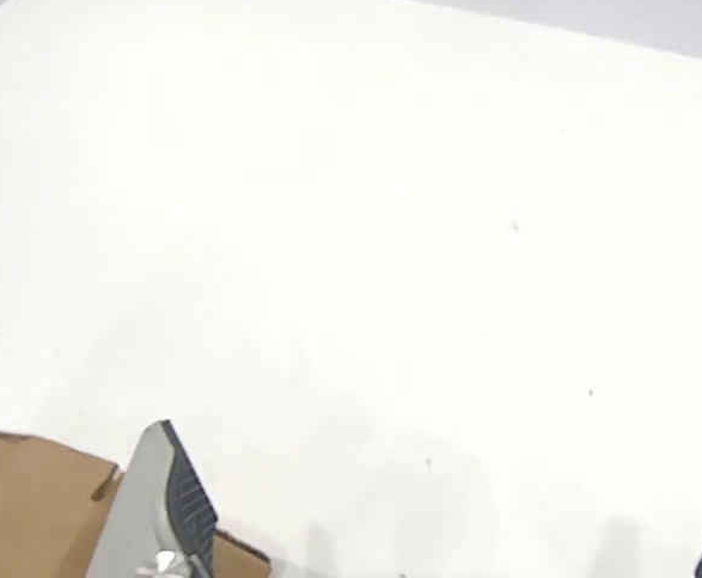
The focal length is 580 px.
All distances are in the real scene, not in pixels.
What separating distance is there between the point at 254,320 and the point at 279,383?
0.136ft

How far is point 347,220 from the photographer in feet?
1.093

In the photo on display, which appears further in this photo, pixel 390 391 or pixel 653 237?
pixel 653 237

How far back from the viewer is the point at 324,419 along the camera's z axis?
257 millimetres

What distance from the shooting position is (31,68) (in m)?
0.504

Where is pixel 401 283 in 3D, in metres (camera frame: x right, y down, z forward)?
(0.029, -0.003, 0.298)

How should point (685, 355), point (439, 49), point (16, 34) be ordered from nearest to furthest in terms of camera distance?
1. point (685, 355)
2. point (439, 49)
3. point (16, 34)

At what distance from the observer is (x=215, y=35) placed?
0.484 meters

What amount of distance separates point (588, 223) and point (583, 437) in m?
0.125

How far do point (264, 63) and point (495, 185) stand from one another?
0.208 m

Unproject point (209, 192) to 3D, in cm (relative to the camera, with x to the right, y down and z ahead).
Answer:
(-7.9, -5.5, 36.9)

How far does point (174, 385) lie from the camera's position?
286 millimetres

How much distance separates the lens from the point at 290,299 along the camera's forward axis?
0.306m

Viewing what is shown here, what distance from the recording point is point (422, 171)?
0.347 meters

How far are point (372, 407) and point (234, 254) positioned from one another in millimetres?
126

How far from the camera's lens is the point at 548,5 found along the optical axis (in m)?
1.685

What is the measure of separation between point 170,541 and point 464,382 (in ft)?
0.608

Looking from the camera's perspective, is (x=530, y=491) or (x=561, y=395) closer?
(x=530, y=491)

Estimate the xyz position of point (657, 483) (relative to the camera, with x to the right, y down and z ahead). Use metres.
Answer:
(0.124, 0.076, 0.206)

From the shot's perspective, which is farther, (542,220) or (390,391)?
(542,220)

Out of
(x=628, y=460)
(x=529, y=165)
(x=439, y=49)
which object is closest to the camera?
(x=628, y=460)

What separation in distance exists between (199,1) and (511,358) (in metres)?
0.418

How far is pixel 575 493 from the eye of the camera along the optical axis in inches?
8.30
